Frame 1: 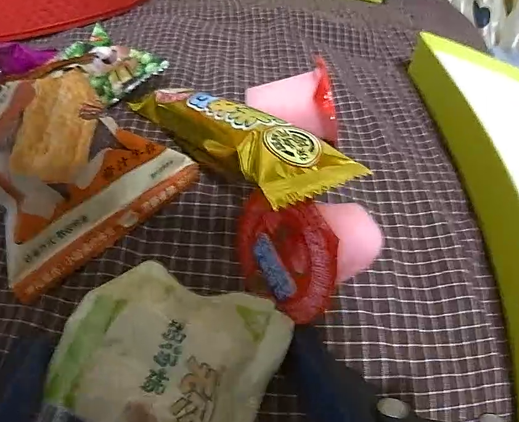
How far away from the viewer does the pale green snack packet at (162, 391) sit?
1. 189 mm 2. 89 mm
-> 2.
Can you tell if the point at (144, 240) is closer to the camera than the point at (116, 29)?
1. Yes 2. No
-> 1.
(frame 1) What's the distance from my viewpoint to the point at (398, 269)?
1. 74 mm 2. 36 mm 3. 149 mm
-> 3.
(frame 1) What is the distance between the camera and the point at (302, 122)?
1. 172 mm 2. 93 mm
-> 1.
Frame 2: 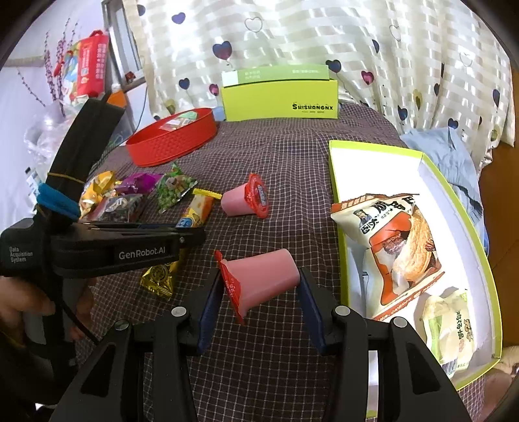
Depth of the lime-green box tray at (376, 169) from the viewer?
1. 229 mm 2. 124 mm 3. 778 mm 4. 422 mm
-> 1.
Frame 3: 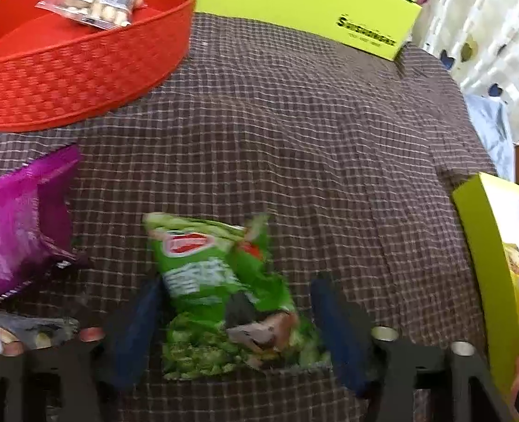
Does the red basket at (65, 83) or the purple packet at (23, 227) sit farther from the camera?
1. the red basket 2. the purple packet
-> 1.
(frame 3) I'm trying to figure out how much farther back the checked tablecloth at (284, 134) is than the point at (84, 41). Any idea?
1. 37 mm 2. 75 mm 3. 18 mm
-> 2.
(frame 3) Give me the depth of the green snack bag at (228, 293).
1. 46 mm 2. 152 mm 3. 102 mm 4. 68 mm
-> 3.
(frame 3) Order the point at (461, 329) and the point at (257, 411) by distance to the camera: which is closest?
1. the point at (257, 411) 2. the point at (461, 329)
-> 1.
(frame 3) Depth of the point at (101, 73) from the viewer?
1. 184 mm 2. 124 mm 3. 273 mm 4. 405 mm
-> 2.
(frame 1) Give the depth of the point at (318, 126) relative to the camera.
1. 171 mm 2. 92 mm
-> 1.
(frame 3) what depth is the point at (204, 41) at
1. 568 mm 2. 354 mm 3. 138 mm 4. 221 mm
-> 4.
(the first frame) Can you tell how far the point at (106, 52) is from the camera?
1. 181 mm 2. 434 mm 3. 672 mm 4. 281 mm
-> 1.
